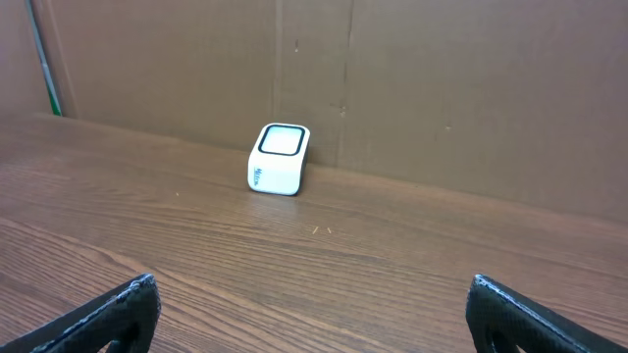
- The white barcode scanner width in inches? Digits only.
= 3.7
